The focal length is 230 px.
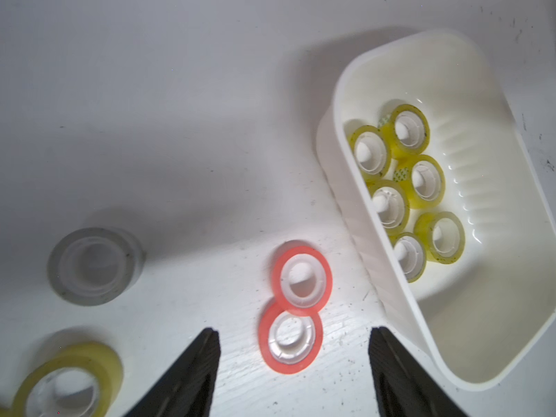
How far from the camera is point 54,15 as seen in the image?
7.11 inches

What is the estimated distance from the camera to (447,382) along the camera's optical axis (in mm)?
227

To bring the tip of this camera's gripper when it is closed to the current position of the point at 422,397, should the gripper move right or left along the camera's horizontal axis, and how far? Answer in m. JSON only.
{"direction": "right", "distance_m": 0.030}

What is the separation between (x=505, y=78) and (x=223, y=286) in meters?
0.409

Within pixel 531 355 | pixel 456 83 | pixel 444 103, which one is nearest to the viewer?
pixel 456 83

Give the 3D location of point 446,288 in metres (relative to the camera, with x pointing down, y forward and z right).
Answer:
(0.078, 0.232, 0.176)

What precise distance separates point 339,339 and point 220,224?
0.141 m

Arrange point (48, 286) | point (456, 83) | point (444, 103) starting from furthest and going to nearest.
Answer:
point (444, 103) > point (456, 83) > point (48, 286)

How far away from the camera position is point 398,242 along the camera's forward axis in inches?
8.19

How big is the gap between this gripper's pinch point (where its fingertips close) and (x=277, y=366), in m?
0.114

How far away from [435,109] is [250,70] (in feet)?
0.629

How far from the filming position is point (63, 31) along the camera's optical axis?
18.1 centimetres

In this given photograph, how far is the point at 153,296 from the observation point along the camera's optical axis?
0.181 metres

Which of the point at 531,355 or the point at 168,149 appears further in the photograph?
the point at 531,355

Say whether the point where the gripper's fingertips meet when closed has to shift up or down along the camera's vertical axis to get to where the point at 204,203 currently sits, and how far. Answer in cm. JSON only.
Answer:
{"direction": "up", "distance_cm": 5.3}

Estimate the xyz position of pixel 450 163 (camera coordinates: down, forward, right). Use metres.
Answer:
(-0.046, 0.237, 0.186)

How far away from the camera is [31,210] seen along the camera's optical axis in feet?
0.558

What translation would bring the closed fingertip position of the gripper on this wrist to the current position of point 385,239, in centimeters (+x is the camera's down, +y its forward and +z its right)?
(-2.9, 5.4, 6.3)

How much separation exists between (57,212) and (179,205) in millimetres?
77

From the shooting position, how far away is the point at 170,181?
0.617 feet

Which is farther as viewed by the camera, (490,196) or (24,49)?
(490,196)

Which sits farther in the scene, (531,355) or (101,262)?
(531,355)

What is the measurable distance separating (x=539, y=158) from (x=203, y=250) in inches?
16.56

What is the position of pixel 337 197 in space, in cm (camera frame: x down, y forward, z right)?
(-0.9, 20.6, 5.4)

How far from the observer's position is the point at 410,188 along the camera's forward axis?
0.693 ft

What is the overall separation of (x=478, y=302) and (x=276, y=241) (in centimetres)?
21.5

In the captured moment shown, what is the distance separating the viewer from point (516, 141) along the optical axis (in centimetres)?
18.5
